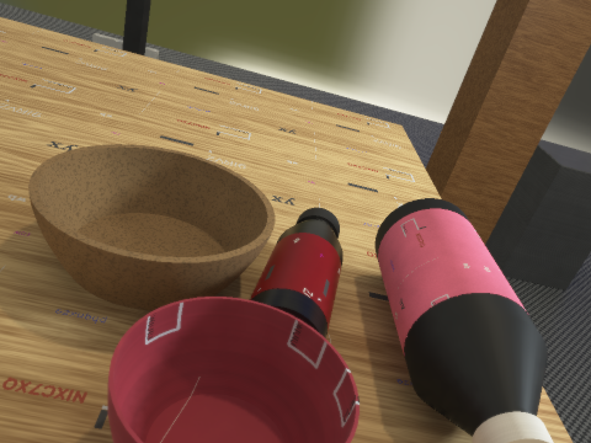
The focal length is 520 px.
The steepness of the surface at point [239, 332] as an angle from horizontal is 79 degrees.
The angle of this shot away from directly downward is 63 degrees.
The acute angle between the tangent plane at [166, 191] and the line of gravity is 25 degrees.
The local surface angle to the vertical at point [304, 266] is 90 degrees.
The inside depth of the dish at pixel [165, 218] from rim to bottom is 39 mm.
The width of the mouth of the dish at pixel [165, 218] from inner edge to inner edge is 122 mm.
